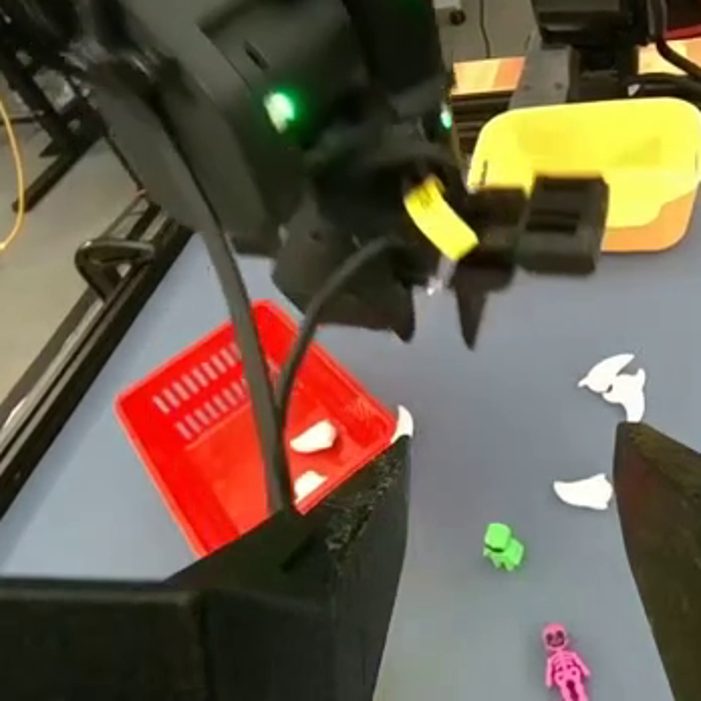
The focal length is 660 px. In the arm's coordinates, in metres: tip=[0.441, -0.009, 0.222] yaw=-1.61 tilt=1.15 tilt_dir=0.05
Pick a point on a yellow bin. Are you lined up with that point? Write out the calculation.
Yellow bin: pixel (629, 139)
Spot straight below the gripper: below the picture
Error right in the picture: about 0.101 m
Error up in the picture: about 0.394 m
Picture right, in the arm's axes = (cos(yaw), sin(yaw)) = (cos(-1.61), sin(-1.61)) = (-0.039, -0.999)
Picture up, in the arm's axes = (-sin(yaw), cos(yaw)) = (0.999, -0.039)
Move = error right * picture right + error up * picture up = 0.101 * (-0.039, -0.999) + 0.394 * (0.999, -0.039) = (0.390, -0.116) m
Target = tip + move = (0.441, -0.009) + (0.390, -0.116) = (0.831, -0.125) m
Length of the move = sqrt(0.390^2 + (-0.116)^2) = 0.407 m
Lined up (within 0.02 m)? 0.407 >= 0.02, so no
